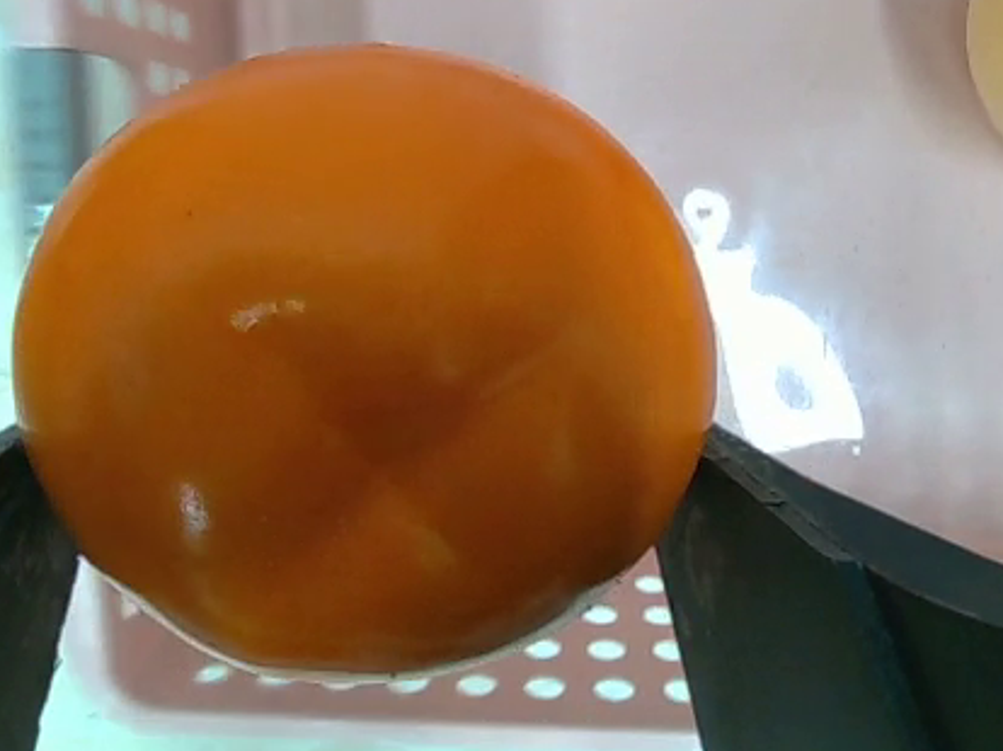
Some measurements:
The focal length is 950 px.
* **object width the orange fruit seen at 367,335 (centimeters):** 8
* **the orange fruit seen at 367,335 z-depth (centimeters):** 9
